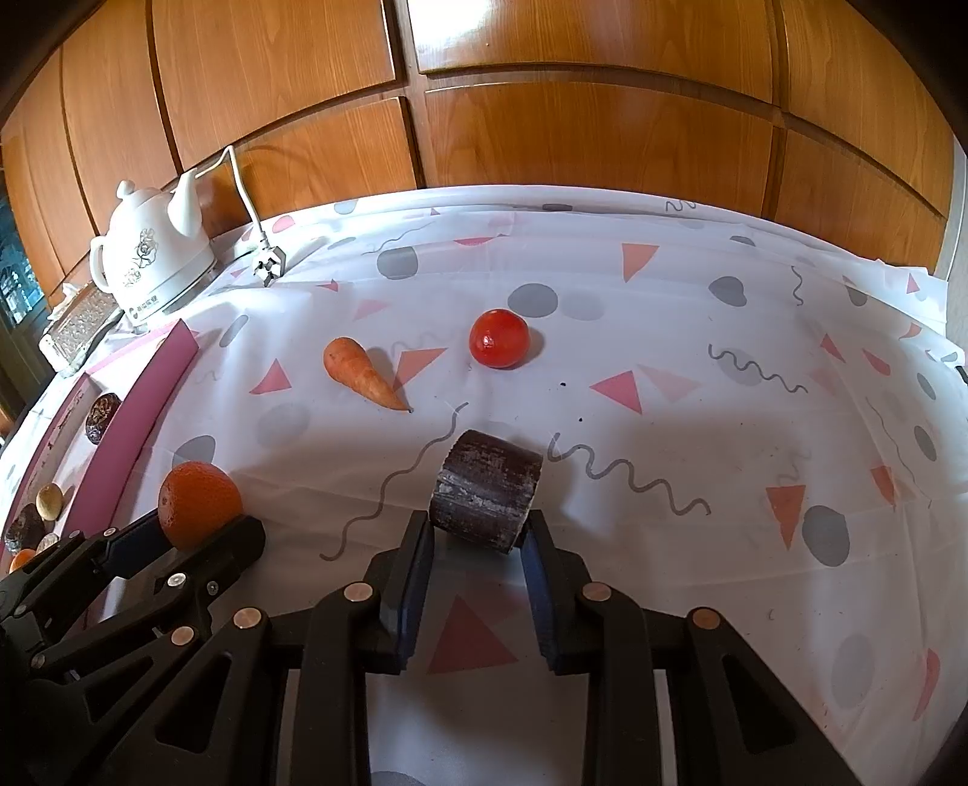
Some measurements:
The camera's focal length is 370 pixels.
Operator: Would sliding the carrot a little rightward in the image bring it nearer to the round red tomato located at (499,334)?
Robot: yes
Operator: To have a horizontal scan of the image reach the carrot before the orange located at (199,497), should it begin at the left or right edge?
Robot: right
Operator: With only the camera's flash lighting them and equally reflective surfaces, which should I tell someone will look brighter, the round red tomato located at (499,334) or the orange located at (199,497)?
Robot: the orange
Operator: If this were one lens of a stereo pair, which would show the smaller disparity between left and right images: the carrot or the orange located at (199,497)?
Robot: the carrot
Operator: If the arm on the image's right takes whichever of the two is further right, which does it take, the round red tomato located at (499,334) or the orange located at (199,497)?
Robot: the round red tomato
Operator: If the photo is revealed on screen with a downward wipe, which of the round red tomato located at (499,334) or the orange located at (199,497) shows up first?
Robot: the round red tomato
